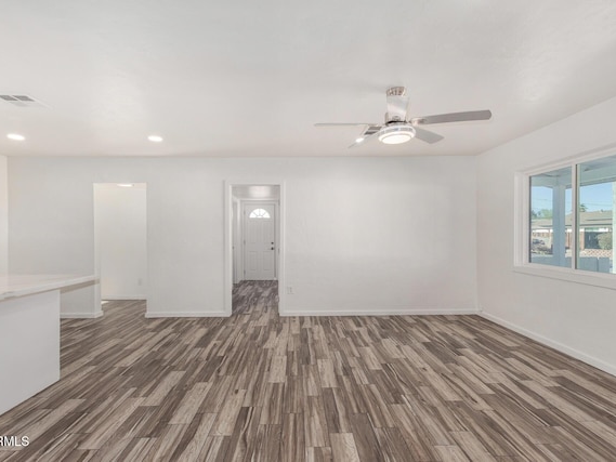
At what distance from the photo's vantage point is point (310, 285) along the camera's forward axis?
455 centimetres

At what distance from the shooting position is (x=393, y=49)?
1831mm

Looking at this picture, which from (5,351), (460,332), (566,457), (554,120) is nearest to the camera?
(566,457)

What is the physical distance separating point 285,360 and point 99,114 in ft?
10.0

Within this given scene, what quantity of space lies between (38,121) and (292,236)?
10.7 ft

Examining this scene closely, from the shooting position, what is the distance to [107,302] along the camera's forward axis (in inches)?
207

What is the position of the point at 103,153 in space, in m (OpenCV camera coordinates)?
(-3.01, -1.14, 4.14)

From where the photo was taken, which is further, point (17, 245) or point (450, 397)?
point (17, 245)

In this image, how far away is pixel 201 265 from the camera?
4.46 m

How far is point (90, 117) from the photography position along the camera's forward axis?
2821 millimetres

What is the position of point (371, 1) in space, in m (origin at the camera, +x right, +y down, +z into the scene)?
(0.32, -1.16, 1.46)

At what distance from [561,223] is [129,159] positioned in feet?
19.3

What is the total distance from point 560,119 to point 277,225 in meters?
5.84

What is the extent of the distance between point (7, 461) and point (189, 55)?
8.63ft

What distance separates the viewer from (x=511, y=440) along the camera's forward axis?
1825 millimetres

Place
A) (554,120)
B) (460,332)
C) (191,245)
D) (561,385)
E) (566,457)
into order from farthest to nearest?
(191,245) > (460,332) > (554,120) > (561,385) > (566,457)

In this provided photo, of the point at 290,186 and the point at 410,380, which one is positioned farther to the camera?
the point at 290,186

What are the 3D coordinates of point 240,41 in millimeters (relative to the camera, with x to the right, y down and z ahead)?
(-405, -1137, 1718)

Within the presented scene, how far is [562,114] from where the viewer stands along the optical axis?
2988mm

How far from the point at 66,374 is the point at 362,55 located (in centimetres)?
361

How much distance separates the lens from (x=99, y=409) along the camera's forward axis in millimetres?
2068

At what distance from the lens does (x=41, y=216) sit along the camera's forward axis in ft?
14.2

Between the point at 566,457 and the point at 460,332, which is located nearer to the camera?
the point at 566,457
